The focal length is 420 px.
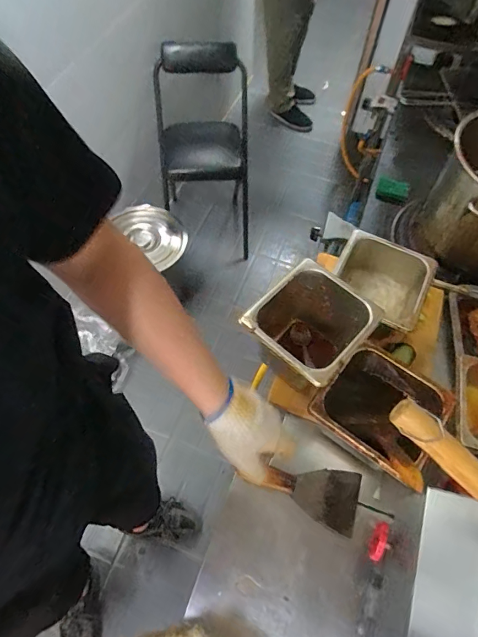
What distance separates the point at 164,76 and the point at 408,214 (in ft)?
3.357

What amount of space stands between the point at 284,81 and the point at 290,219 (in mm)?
755

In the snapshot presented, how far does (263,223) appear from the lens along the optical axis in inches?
73.63

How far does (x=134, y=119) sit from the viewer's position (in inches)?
63.26

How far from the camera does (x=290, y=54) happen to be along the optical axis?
6.788 feet

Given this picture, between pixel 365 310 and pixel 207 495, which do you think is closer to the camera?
pixel 365 310

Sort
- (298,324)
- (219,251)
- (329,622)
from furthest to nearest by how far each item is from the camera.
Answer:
(219,251)
(298,324)
(329,622)

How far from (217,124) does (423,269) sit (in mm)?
1120

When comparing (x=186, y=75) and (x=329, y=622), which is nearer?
(x=329, y=622)

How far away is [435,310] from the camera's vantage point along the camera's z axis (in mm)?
809

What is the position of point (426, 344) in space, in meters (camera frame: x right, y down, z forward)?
(0.350, 0.049, 0.787)

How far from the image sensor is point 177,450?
1.430m

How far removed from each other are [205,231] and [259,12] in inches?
41.02

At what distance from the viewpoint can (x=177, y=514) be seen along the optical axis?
127.1cm

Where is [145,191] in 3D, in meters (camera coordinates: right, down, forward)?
(-0.375, -0.508, 1.686)

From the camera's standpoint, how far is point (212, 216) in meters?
1.828

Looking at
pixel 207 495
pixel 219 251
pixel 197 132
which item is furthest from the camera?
pixel 219 251

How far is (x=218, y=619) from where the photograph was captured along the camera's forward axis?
0.576 metres

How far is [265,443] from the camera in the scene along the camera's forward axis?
1.756 ft

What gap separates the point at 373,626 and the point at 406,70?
1600 mm

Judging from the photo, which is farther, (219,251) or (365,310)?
(219,251)

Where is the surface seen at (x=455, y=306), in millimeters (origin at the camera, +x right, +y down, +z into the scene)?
(412, -24, 801)

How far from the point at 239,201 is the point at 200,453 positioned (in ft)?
3.432
